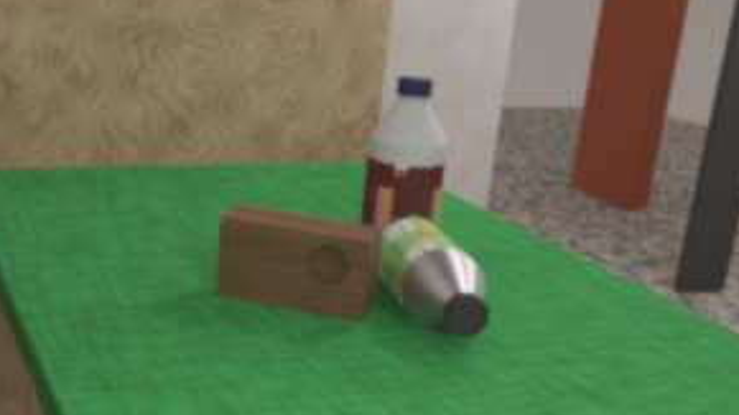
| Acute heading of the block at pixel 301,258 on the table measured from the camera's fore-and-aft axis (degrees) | 78 deg |
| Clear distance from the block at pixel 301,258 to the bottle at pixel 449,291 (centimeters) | 0.7 centimeters |
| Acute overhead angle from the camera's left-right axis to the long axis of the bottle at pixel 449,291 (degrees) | 75 deg |
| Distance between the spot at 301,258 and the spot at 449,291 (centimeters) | 11.7 centimeters |
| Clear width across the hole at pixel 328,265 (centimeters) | 3.3 centimeters |
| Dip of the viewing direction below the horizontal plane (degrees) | 15 deg |
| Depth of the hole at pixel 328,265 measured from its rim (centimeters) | 1.3 centimeters |
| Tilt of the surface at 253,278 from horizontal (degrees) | 90 deg |
